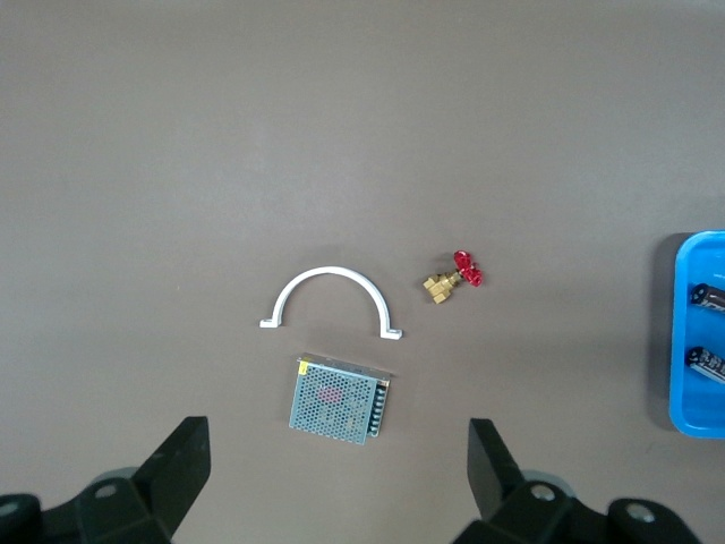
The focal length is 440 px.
Q1. Which is at a greater distance from the camera, pixel (198, 346) or pixel (521, 126)?
A: pixel (198, 346) B: pixel (521, 126)
A1. A

Q2. Pixel (528, 28) or pixel (221, 351), which one's closer?
A: pixel (528, 28) B: pixel (221, 351)
A2. A

Q3. Pixel (50, 167) — depth?
A: 66.0 cm B: 92.4 cm
A3. A

Q4. If you stretched a string from pixel (193, 274) straight to pixel (658, 298), how long would it be?
A: 31.9 cm B: 45.4 cm C: 22.4 cm D: 64.8 cm
A4. D

Q5. please estimate depth for pixel (658, 298)
A: 57.4 cm B: 145.8 cm C: 91.5 cm
A5. A

Q6. how far away is pixel (193, 274) from the camera in this shot
A: 34.1 cm B: 65.0 cm
A6. B

